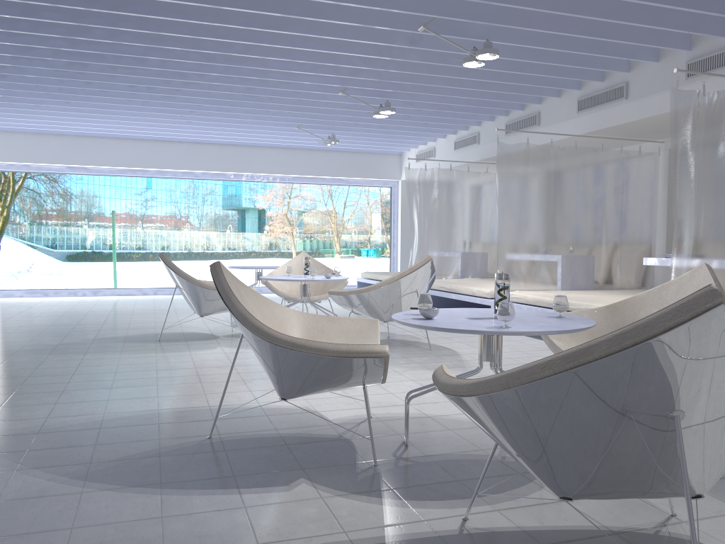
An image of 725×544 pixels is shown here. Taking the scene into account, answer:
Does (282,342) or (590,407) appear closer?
(590,407)

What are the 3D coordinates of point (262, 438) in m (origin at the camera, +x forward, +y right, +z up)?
(2.69, -0.43, -0.71)

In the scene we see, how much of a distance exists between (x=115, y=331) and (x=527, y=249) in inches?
159

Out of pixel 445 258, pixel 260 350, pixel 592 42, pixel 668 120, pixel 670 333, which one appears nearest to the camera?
pixel 670 333

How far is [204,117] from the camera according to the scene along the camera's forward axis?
328 inches

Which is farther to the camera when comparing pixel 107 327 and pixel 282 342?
pixel 107 327

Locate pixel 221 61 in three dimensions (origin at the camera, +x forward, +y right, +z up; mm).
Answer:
(5673, -1270, 1903)

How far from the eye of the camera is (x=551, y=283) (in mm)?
6364

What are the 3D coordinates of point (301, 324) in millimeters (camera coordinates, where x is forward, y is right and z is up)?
(3024, -292, -254)

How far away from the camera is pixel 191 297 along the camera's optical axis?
208 inches

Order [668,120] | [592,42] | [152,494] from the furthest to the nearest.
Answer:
[668,120], [592,42], [152,494]

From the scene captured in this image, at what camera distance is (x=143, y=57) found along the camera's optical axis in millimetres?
5788

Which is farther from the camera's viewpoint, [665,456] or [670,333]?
[665,456]

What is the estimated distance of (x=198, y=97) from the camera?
697cm

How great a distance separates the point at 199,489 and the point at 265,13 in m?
3.44

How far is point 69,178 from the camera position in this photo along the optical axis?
11088 mm

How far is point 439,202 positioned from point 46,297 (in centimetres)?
603

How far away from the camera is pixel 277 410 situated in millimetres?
3146

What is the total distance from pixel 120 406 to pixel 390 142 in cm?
746

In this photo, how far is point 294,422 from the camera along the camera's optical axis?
2935mm

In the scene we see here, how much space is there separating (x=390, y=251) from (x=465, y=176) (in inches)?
125

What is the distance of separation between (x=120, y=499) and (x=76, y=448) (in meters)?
0.62

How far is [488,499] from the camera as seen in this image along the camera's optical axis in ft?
6.77
